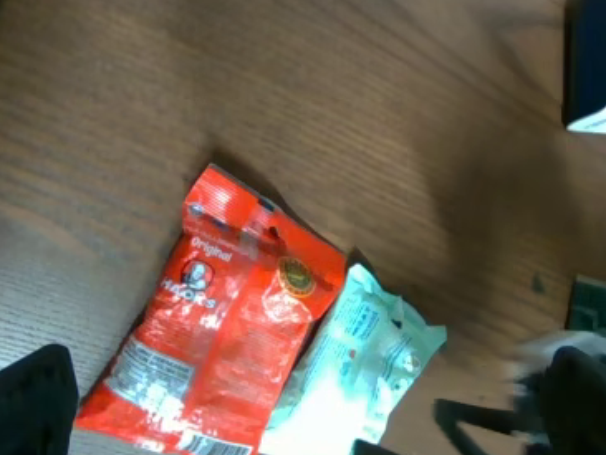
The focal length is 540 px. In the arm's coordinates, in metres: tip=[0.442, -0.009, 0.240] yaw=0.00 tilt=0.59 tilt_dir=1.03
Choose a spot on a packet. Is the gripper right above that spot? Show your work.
Packet: at (181, 401)
Where the gripper would land: (173, 260)
Error right in the image ≈ 0.005 m
Error up in the image ≈ -0.078 m
Image right, in the arm's axes = (cos(yaw), sin(yaw)) = (cos(0.00), sin(0.00)) = (1.000, 0.000)
Image up, in the arm's axes = (-sin(yaw), cos(yaw)) = (0.000, 1.000)
Move = error right × image right + error up × image up = 0.005 × (1.000, 0.000) + (-0.078) × (0.000, 1.000) = (0.005, -0.078) m
Goal = tip + move = (0.442, -0.009) + (0.005, -0.078) = (0.447, -0.087) m
Distance to move = √(0.005² + (-0.078)²) = 0.078 m
Lined up (within 0.02 m)? 0.078 ≥ 0.02, so no
